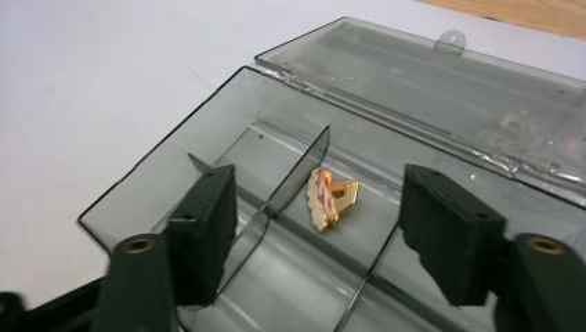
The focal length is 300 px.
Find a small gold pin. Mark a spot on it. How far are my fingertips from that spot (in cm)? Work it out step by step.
Where the fingertips would meet: pixel (316, 183), depth ~ 11.2 cm
Small gold pin: pixel (332, 197), depth ~ 16.5 cm
Ahead = object depth - fingertip depth = 16.5 - 11.2 = 5.3 cm
Right of the fingertips ~ 1.3 cm
Down from the fingertips ~ 1.1 cm
Total distance = sqrt(ahead**2 + right**2 + down**2) = sqrt(5.3**2 + 1.3**2 + 1.1**2) = 5.6 cm
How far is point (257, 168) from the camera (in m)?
0.193
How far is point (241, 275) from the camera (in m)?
0.158
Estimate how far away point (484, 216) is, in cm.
6.9
